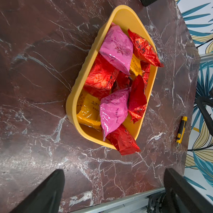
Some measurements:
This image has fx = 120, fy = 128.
Determine whether the tea bags seen at <113, 108> is within 20 cm of the end-effector fingertips.
Yes.

